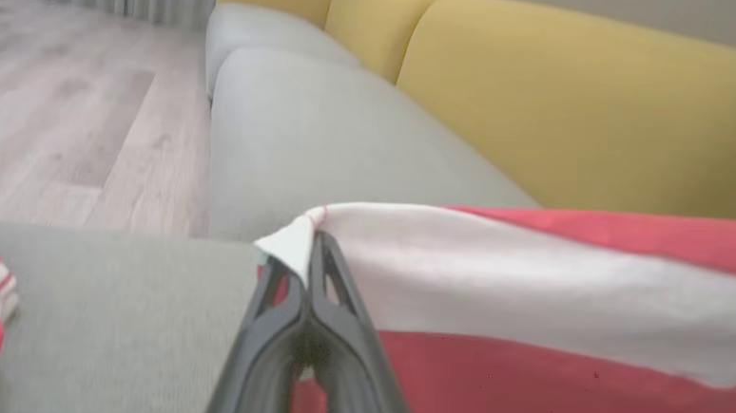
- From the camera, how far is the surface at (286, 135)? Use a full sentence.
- As far as I can tell, the surface at (286, 135) is 79.8 cm from the camera.
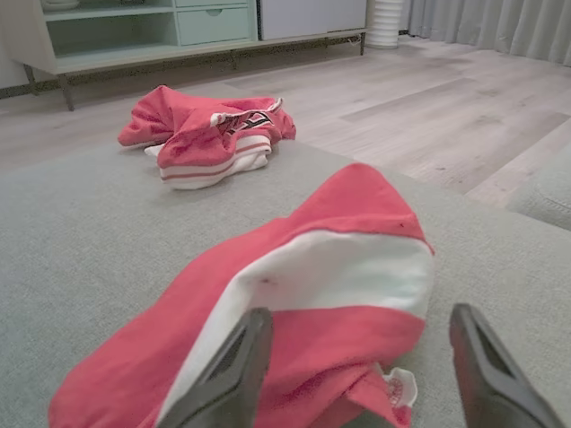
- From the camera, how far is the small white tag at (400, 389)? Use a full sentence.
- As far as I can tell, the small white tag at (400, 389) is 19.5 cm from the camera.
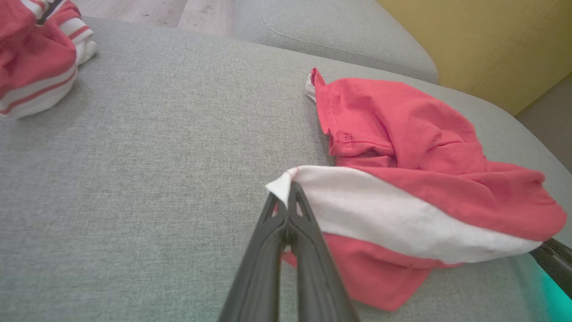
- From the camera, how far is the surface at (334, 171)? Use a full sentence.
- As far as I can tell, the surface at (334, 171) is 11.1 cm from the camera.
